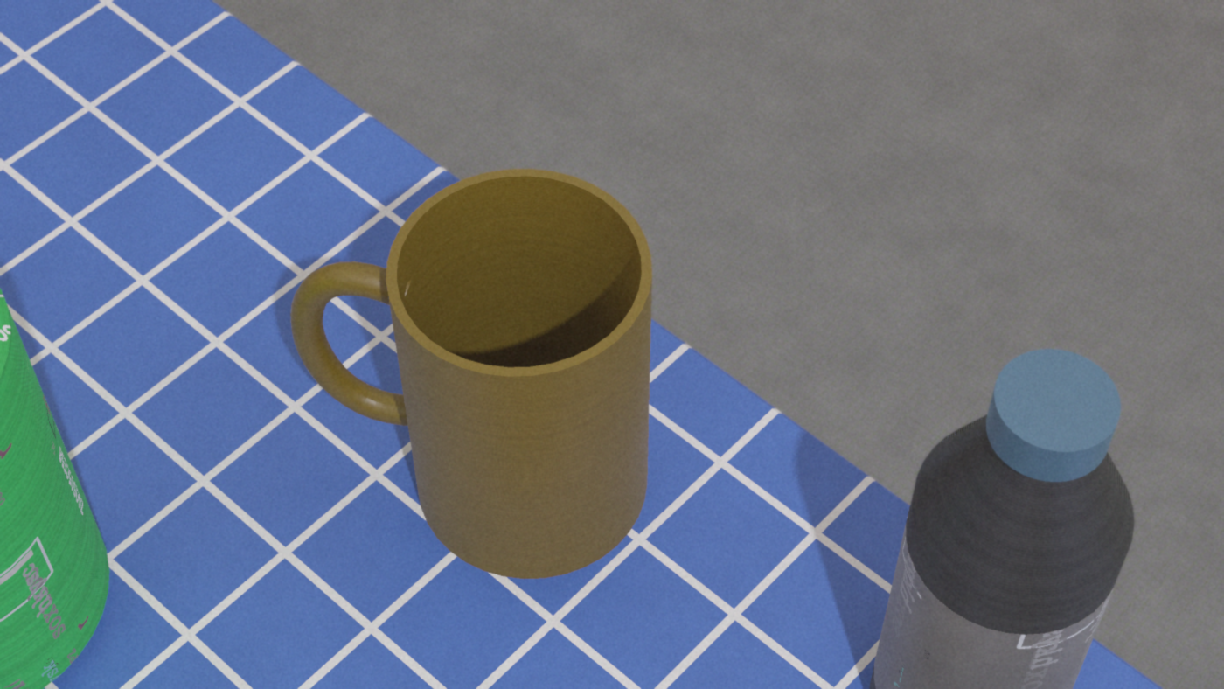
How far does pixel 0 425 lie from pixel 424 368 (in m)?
0.114

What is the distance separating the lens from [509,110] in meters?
2.014

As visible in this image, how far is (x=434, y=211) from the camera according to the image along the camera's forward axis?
0.575 m

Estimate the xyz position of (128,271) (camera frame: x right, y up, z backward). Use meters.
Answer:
(-0.171, 0.026, -0.699)

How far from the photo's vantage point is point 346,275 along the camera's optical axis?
0.576 m

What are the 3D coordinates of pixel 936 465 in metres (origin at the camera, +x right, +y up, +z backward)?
(0.083, -0.031, -0.507)

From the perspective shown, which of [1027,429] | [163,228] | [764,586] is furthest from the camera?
[163,228]

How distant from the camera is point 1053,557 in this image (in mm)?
487

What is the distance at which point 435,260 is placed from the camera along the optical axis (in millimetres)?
591

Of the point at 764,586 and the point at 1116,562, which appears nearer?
the point at 1116,562

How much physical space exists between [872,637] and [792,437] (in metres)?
0.077

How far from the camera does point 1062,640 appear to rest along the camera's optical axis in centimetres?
51.3

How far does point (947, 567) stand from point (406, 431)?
0.223m

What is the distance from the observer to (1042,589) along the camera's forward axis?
491mm

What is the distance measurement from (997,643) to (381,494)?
8.72 inches

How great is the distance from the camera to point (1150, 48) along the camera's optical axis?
2065 millimetres

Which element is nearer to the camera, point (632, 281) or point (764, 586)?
point (632, 281)
